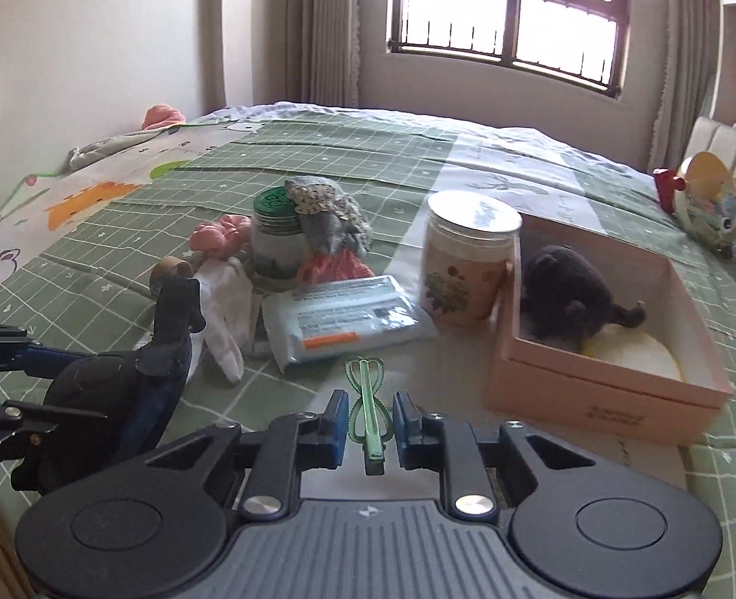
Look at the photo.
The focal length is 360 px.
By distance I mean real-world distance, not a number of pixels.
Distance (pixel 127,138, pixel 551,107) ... 2105 mm
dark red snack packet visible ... no
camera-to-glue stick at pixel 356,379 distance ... glue stick not found
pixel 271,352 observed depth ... 278 mm
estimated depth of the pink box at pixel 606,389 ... 195 mm
